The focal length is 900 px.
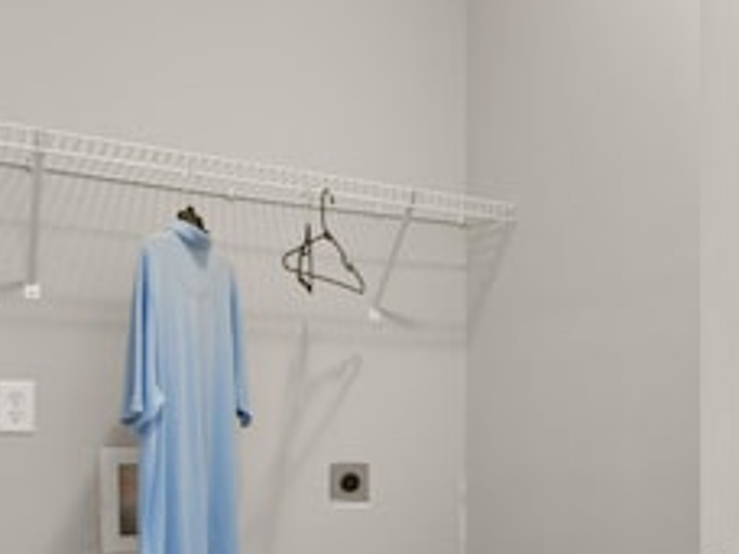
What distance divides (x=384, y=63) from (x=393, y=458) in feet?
3.70

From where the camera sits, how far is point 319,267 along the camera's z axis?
8.56 ft

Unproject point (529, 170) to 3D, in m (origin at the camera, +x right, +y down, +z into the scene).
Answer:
(0.45, -0.28, 2.49)

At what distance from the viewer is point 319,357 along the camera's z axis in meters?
2.57

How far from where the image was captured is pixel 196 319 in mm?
2219

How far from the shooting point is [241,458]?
2449 millimetres

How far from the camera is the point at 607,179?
2165 millimetres

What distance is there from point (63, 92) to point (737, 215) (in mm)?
1857

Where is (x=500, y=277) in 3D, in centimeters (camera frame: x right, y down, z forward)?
(38, 0, 259)

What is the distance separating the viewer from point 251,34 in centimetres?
264

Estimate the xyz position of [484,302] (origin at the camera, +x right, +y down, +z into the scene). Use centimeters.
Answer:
(35, 8, 267)

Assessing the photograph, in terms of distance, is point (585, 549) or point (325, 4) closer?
point (585, 549)

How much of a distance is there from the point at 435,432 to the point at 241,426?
607 millimetres

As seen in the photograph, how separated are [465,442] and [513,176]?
0.79m

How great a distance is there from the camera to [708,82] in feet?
3.50

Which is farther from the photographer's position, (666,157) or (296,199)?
(296,199)

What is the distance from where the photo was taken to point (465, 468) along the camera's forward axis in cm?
267

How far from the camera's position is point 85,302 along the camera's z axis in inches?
94.0

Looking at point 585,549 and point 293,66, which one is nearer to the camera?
point 585,549

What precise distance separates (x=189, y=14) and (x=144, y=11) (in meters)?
0.10

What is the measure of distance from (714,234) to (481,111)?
179cm
